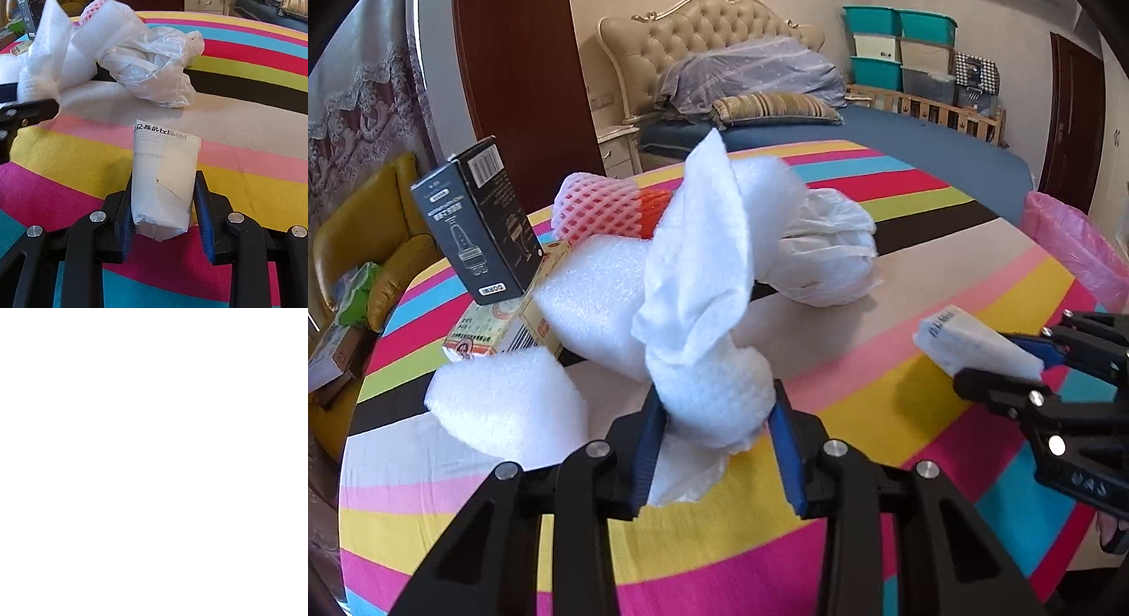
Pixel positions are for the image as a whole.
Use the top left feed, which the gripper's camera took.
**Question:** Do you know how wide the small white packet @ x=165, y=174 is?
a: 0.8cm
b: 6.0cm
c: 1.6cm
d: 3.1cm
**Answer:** d

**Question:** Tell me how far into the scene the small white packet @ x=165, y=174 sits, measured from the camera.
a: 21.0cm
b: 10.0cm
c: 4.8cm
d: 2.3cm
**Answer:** b

